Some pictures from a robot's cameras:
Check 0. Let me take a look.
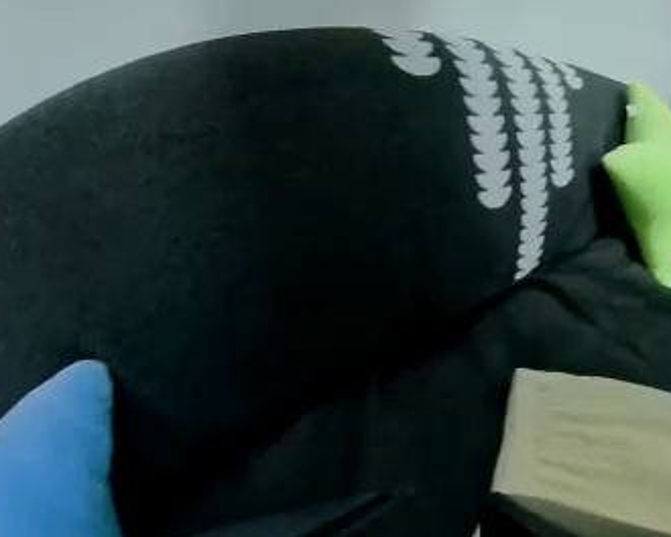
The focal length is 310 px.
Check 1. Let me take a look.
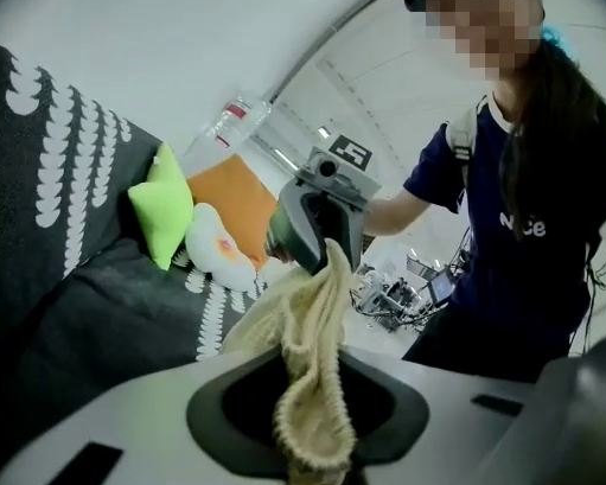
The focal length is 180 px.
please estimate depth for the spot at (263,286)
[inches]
29.6
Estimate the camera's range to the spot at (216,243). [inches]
20.8
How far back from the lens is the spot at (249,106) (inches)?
40.3
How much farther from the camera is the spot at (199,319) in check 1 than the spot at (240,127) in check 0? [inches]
4.8
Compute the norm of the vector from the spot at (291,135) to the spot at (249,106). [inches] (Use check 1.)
153.2
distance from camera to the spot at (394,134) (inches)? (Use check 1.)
97.6
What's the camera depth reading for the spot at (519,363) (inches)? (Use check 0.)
9.5
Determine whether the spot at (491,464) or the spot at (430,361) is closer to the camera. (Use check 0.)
spot at (491,464)
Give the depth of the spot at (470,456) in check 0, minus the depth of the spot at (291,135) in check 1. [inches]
-166.5
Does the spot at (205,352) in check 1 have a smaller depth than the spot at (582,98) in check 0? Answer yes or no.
yes
